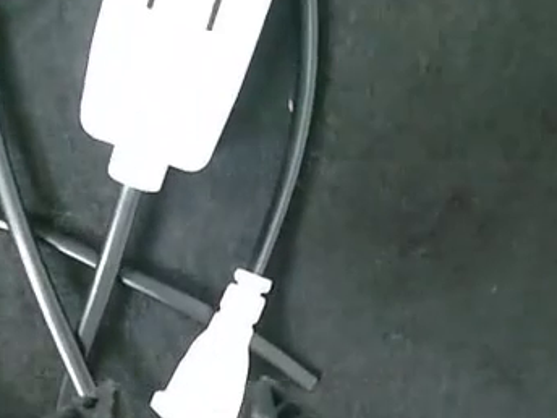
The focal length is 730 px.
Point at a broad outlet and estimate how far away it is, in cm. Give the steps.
Location: (178, 41)
Edges: (96, 26), (246, 67)
Size in the image = √((246 − 96)² + (67 − 26)²) = 156 px
Actual size ≈ 2.9 cm
Depth = focal length × actual size ÷ size in the image = 730 × 2.9 ÷ 156 = 13.6 cm
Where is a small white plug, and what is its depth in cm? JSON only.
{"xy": [211, 389], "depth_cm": 16.1}
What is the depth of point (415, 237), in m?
0.164
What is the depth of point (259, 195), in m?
0.165
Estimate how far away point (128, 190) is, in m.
0.157
